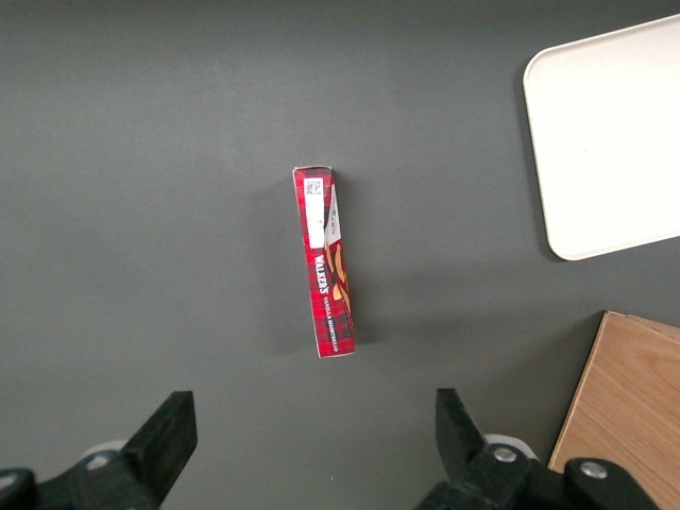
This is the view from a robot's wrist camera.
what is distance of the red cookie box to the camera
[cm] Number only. 44.1
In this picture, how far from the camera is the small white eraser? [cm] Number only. No small white eraser in this image
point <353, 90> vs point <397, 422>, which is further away point <397, 422>
